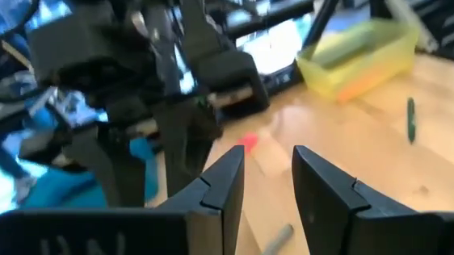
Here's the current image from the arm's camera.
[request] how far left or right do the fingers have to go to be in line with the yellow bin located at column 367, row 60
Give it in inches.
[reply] Close to 7.2 in to the right.
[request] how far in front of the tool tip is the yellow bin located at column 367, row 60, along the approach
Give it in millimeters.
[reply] 329 mm forward.
